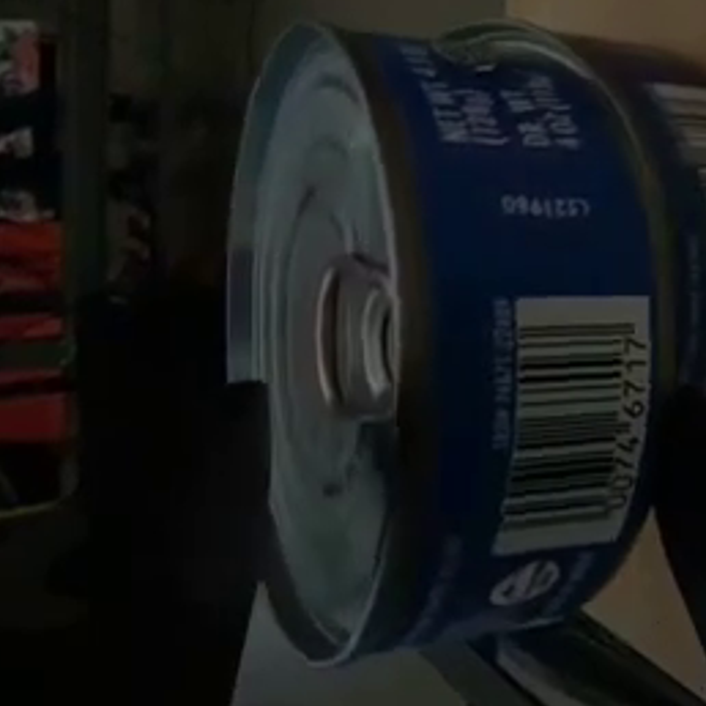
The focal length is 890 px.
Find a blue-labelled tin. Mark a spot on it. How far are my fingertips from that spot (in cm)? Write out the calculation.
Where the fingertips would meet: pixel (481, 425), depth ≈ 11.0 cm
Blue-labelled tin: pixel (458, 329), depth ≈ 9.8 cm
Ahead = object depth - fingertip depth = 9.8 - 11.0 = -1.2 cm
Right of the fingertips ≈ -0.4 cm
Down from the fingertips ≈ -1.2 cm
Straight-line distance = √(ahead² + right² + down²) = √((-1.2)² + (-0.4)² + (-1.2)²) = 1.7 cm
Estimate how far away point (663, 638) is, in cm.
15.8
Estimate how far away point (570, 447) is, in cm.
10.3
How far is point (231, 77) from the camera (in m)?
2.377
